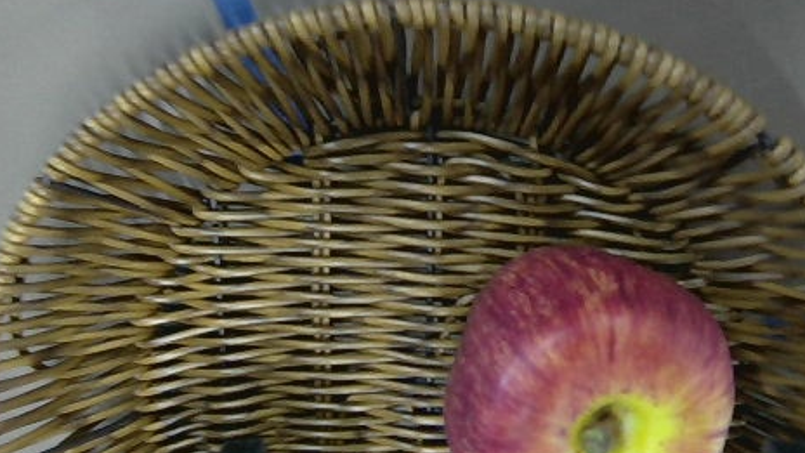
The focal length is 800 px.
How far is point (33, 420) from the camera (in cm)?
23.1
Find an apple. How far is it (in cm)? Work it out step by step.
Location: (589, 394)
Edges: (457, 355), (719, 452)
Size in the image = sqrt((719 - 457)**2 + (452 - 355)**2) = 279 px
True size ~ 6.2 cm
Distance = focal length * true size / size in the image = 800 * 6.2 / 279 = 17.8 cm
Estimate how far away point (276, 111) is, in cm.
21.4
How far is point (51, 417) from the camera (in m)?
0.235
